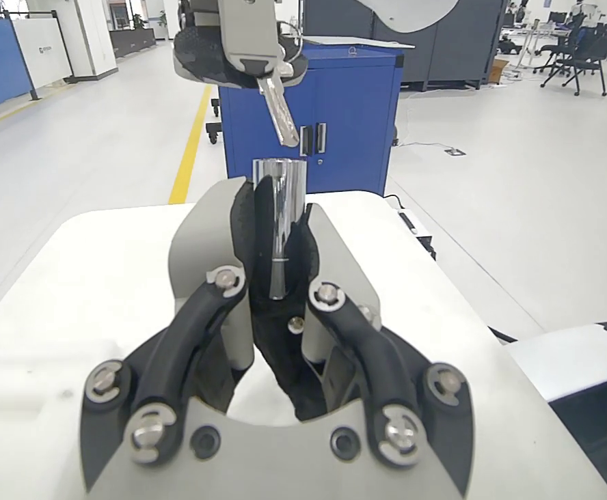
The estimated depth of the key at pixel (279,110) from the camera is 0.12 m.
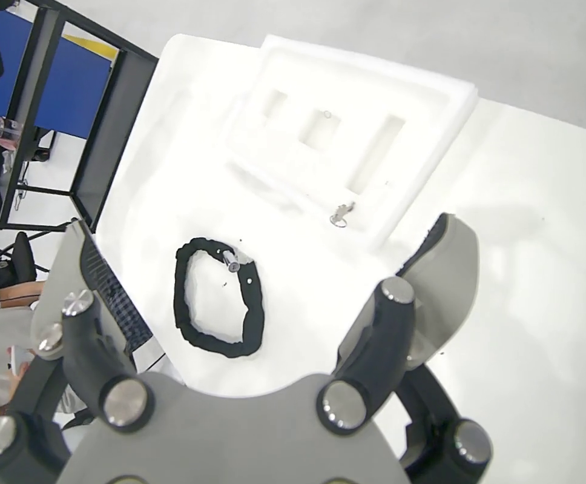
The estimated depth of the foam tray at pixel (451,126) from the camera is 0.31 m.
